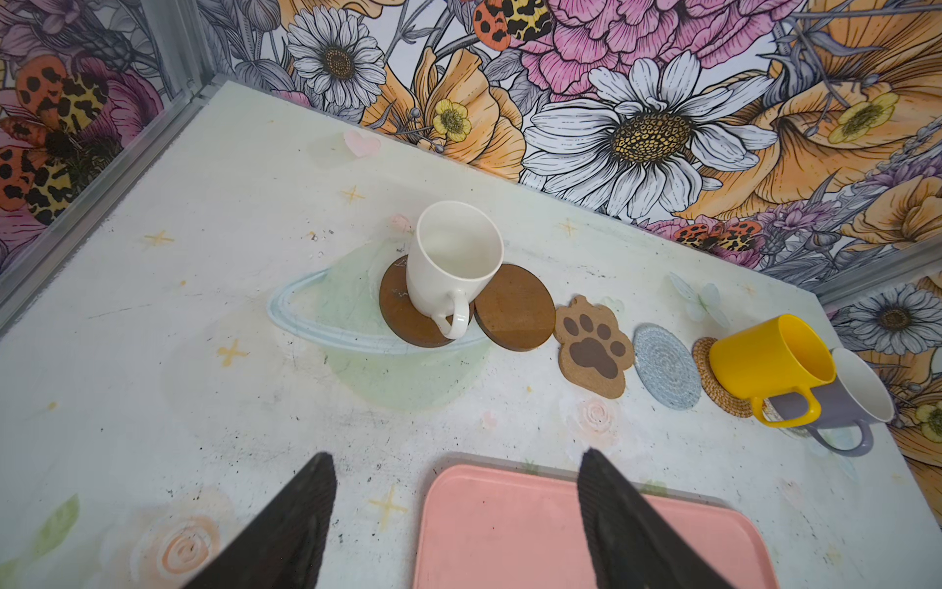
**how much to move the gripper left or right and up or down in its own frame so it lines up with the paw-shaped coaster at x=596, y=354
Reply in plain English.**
To center the paw-shaped coaster at x=596, y=354 on the tool axis, the gripper moves 17.8 centimeters to the right and 17.4 centimeters down.

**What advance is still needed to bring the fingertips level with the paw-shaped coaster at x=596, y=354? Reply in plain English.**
Ignoring sideways offset, the paw-shaped coaster at x=596, y=354 is ahead of the fingertips along the gripper's pointing direction by 27.2 centimeters.

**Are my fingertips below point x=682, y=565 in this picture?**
No.

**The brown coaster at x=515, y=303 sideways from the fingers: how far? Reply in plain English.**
The lateral move that lines the hand up with the brown coaster at x=515, y=303 is 7.3 centimeters to the right.

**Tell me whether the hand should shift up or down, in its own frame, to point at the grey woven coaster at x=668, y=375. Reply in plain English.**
In the gripper frame, pointing straight at the grey woven coaster at x=668, y=375 requires the gripper to move down.

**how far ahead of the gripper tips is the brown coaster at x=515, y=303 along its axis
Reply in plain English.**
In the gripper's forward direction, the gap from the tips to the brown coaster at x=515, y=303 measures 29.2 centimeters.

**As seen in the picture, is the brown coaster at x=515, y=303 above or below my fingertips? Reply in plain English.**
The brown coaster at x=515, y=303 appears above the fingertips in the picture.

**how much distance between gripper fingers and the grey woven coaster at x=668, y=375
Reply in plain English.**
The grey woven coaster at x=668, y=375 sits 44.9 centimeters from the gripper's fingertips.

